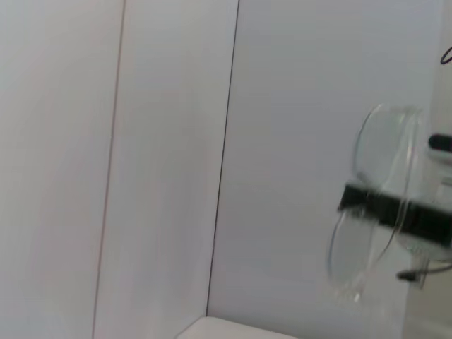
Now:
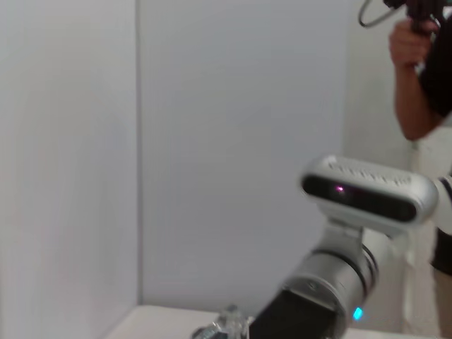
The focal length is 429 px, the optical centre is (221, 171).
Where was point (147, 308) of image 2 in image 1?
[216, 321]
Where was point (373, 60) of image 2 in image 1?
out of view
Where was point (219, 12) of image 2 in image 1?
[308, 51]
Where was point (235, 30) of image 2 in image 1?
[321, 68]
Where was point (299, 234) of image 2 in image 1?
[369, 268]
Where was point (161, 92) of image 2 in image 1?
[246, 121]
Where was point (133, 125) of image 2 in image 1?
[219, 149]
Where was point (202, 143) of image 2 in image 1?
[280, 171]
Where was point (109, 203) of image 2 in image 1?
[193, 218]
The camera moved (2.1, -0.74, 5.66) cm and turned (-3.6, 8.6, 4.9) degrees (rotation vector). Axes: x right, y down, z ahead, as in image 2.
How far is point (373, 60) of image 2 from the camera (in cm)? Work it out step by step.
In image 1: out of view, so can't triangulate
Estimated depth ≈ 131.1 cm
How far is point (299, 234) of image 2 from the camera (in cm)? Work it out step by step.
In image 1: (369, 268)
Lens distortion: small
With the camera's turn undone = (369, 268) rotated by (3.6, -8.6, -4.9) degrees = (305, 227)
Parallax in y = 227 - 234 = -7 px, too small to triangulate
Estimated depth ≈ 76.7 cm
